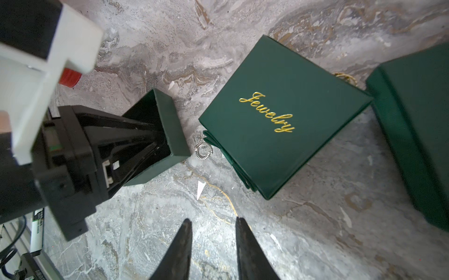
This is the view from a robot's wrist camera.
The box located at <283, 105> sits 0.088 m from the gripper's fingertips.
Centering the tool tip on the small white scrap located at <201, 185> calls for a sideways translation of 0.016 m to the left.
In the pointing direction, the distance still to close between the jaws and the small white scrap located at <201, 185> is 0.070 m.
